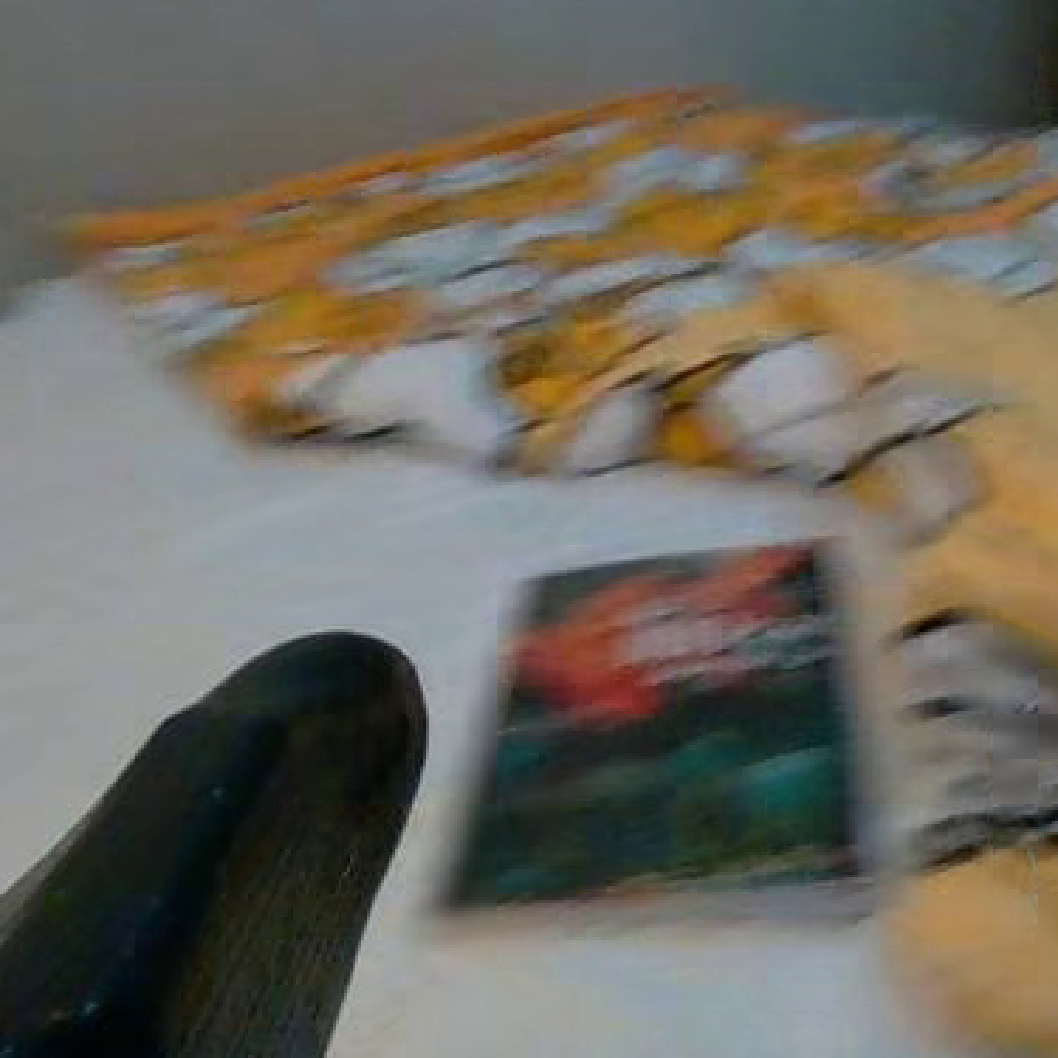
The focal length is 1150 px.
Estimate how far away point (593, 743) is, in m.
0.42
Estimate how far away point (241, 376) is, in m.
0.77
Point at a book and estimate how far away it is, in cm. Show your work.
Position in the image: (672, 734)
Edges: (494, 743), (848, 710)
Size in the image = sqrt((848 - 494)**2 + (743 - 710)**2) = 356 px
True size ~ 13.2 cm
Depth = focal length * true size / size in the image = 1150 * 13.2 / 356 = 42.6 cm
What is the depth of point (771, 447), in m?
0.57
